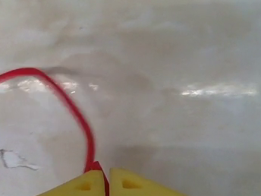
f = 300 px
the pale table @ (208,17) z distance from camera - 114 mm
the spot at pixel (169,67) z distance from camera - 115 mm
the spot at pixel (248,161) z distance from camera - 117 mm
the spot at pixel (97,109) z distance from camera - 116 mm
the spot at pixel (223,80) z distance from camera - 115 mm
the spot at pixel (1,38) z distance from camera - 114 mm
